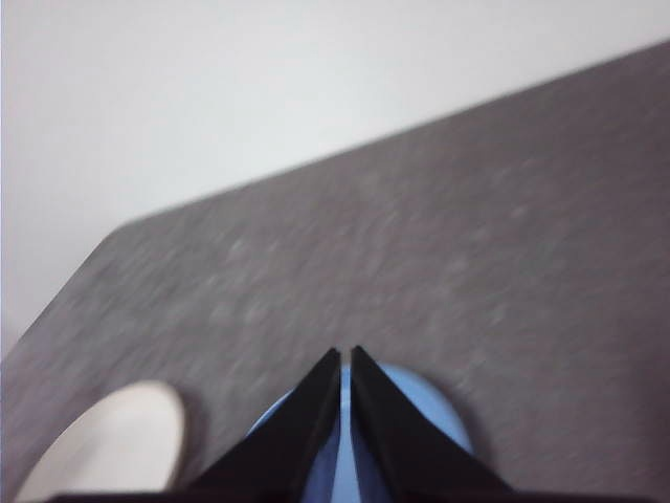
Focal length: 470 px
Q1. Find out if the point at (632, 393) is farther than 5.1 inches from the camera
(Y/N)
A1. Y

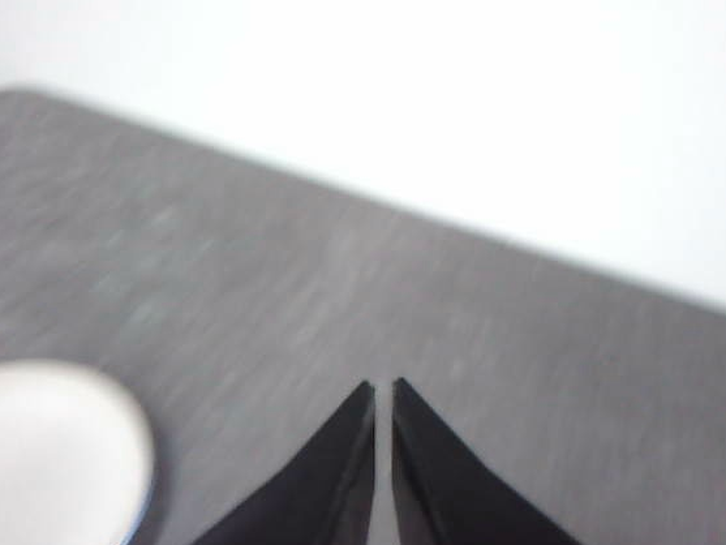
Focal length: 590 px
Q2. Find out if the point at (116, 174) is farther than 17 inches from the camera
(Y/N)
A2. Y

